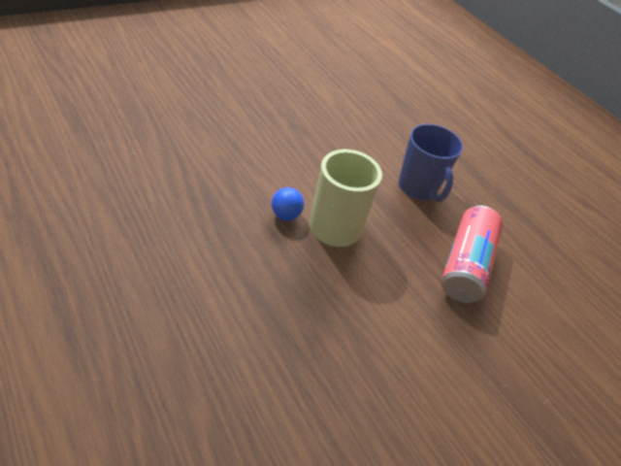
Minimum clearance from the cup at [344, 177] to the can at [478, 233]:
11.4 centimetres
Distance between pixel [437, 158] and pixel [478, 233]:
11.5 centimetres
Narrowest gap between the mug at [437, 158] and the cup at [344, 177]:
8.9 centimetres
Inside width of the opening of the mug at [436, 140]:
7.1 centimetres
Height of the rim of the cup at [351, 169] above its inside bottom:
9.4 centimetres
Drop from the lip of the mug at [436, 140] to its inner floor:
7.9 centimetres
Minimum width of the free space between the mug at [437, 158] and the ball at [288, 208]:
16.1 centimetres
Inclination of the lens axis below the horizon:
47°
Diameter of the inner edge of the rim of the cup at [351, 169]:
6.4 centimetres
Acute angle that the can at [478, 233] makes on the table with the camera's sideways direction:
66°
